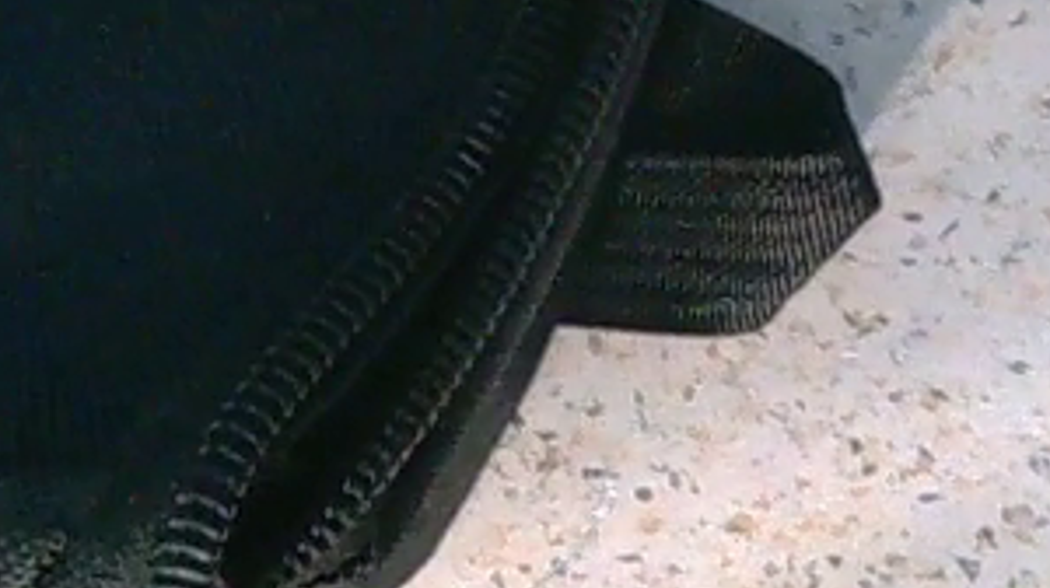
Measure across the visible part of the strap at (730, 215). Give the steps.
Real span ~ 4.0 cm
Edge pixels: (687, 333), (792, 51)
Span in the image = sqrt((792 - 687)**2 + (333 - 51)**2) = 301 px
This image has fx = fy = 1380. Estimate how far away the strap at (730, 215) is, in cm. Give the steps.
Depth = focal length * real span / span in the image = 1380 * 4.0 / 301 = 18.3 cm
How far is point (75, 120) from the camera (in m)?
0.167
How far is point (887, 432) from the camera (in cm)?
18.4
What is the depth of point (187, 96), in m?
0.164
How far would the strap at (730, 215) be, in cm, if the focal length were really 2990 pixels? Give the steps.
Depth = focal length * real span / span in the image = 2990 * 4.0 / 301 = 39.7 cm
